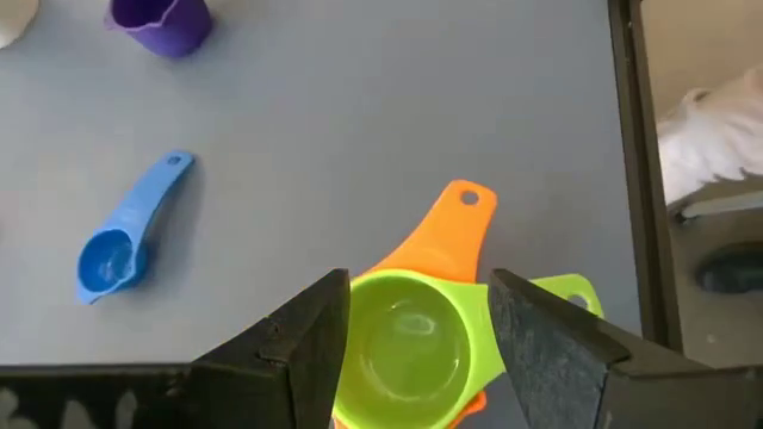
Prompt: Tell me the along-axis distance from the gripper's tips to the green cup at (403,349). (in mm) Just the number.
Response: 79

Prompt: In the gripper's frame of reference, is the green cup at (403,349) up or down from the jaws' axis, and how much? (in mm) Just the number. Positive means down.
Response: 86

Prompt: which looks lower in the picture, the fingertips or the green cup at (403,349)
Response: the green cup at (403,349)

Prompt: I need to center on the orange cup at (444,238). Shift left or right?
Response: right

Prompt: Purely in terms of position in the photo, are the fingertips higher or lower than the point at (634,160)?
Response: lower

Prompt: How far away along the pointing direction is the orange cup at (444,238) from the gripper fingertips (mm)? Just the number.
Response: 82

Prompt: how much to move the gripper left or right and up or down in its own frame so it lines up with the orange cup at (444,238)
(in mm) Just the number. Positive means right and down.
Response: (19, 21)

